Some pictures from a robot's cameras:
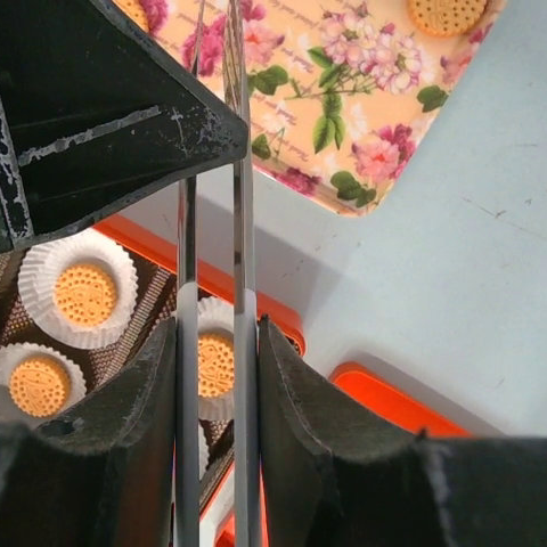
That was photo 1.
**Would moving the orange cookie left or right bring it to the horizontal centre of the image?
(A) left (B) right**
B

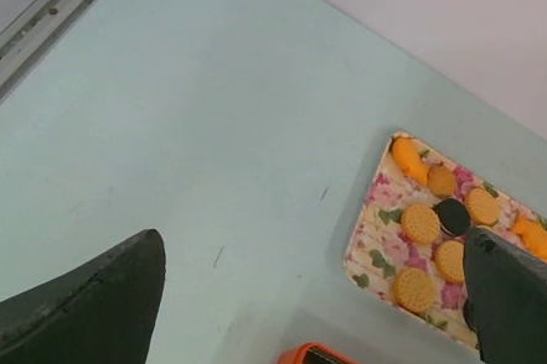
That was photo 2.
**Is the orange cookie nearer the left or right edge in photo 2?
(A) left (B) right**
B

